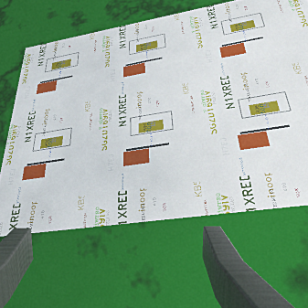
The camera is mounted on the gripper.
depth from camera for point (241, 22)
Answer in centimeters.
Answer:
about 30.2 cm
What is the Euclidean distance between point (196, 262) and point (241, 22) in centimeters?
Answer:
about 21.9 cm
please estimate depth for point (40, 264)
Answer in centimeters.
Answer:
about 24.8 cm
Point (0, 223) and point (196, 262): which of them is farther from the lens?
Answer:
point (0, 223)
What's the depth to point (50, 99) in centimeters?
Answer:
about 31.6 cm
From where this photo was taken, how far away is point (190, 203) in centimeters?
Answer:
about 24.1 cm
Say the depth of point (84, 20). Answer in centimeters.
Answer:
about 35.6 cm
